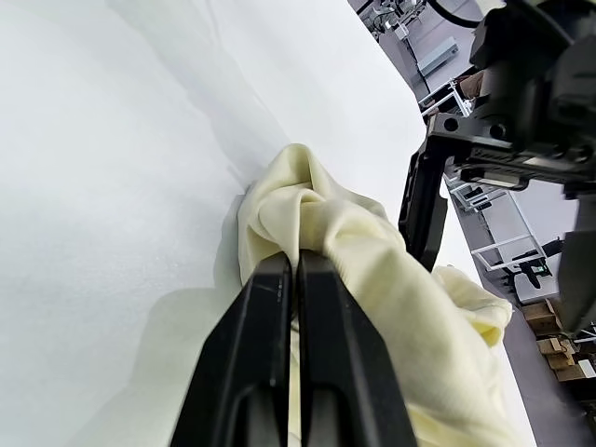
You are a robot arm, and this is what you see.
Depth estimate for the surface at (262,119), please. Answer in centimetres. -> About 21.7cm.
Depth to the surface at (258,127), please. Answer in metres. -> Estimated at 0.209m.
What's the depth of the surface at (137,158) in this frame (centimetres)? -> Estimated at 12.9cm.
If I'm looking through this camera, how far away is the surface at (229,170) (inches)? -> Estimated at 6.6in.
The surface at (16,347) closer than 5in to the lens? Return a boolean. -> true
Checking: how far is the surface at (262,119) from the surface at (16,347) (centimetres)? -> 19.3cm or so.
